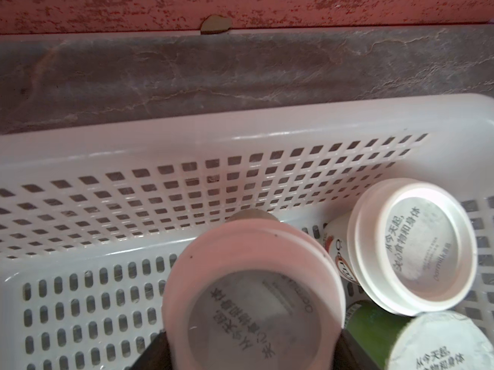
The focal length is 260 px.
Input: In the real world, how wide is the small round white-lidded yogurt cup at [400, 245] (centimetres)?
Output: The width of the small round white-lidded yogurt cup at [400, 245] is 7.0 centimetres.
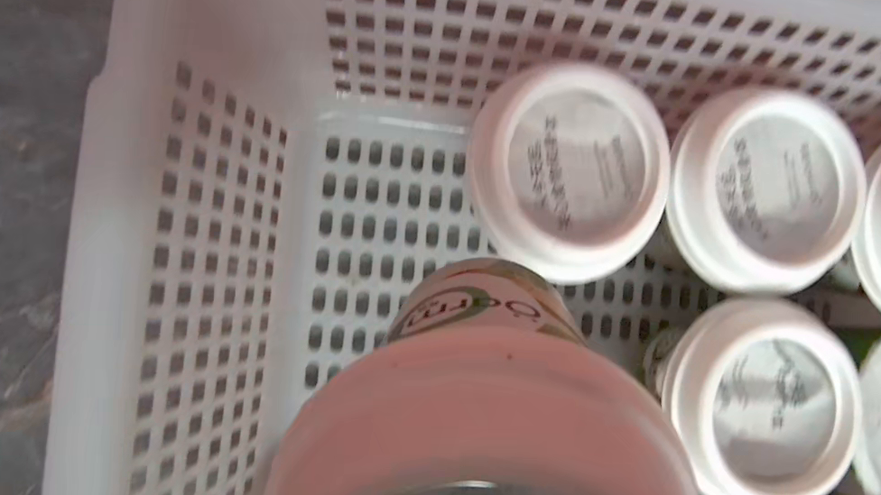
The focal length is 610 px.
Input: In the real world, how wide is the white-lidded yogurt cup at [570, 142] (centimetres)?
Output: The width of the white-lidded yogurt cup at [570, 142] is 7.0 centimetres.
